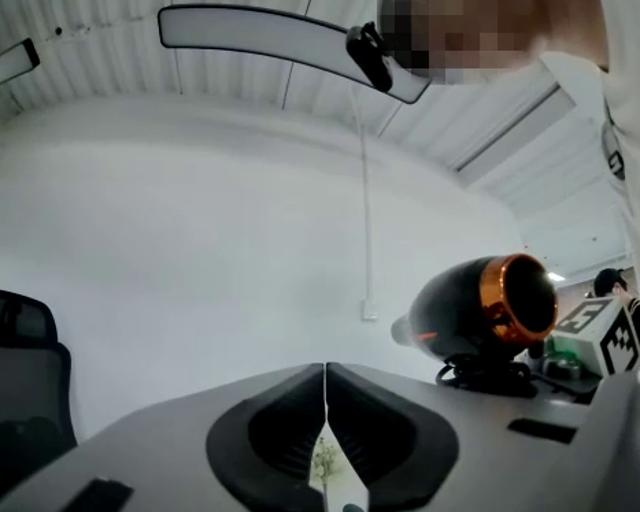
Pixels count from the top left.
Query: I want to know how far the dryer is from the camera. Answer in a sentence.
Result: It's about 10.8 centimeters away.
